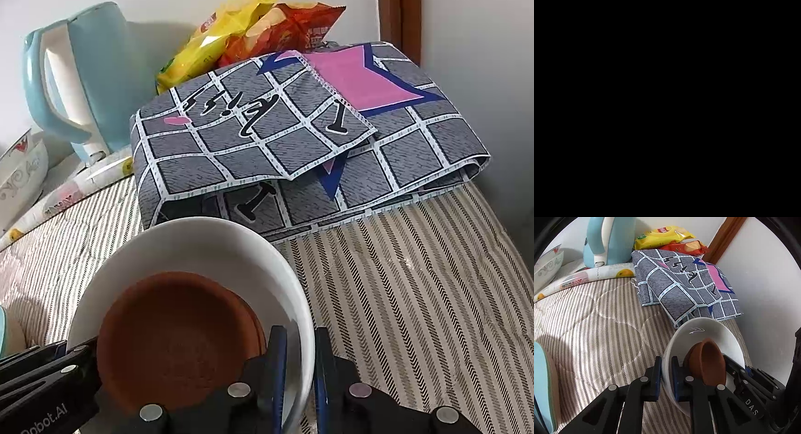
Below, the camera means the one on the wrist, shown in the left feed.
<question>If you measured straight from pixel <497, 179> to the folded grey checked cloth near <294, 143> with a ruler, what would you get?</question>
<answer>Roughly 28.5 centimetres.</answer>
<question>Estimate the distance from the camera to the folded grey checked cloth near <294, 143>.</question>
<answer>Roughly 20.0 centimetres.</answer>
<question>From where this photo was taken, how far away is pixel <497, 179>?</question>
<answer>Roughly 27.7 centimetres.</answer>
